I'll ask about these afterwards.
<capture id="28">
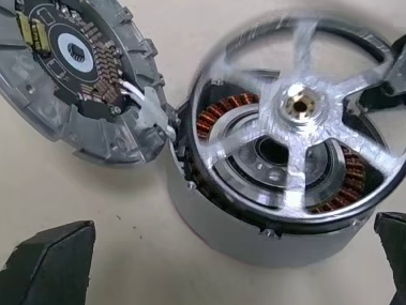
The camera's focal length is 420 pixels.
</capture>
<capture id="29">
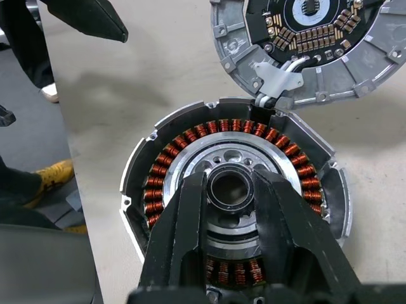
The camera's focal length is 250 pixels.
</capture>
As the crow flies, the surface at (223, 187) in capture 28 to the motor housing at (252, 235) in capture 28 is 1.9 cm.
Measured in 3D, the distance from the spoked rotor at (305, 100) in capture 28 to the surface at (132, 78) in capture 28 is 6.7 cm.
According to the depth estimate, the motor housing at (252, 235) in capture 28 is 14.9 cm from the camera.
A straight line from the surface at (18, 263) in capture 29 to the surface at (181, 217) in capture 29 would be 23.1 cm long.
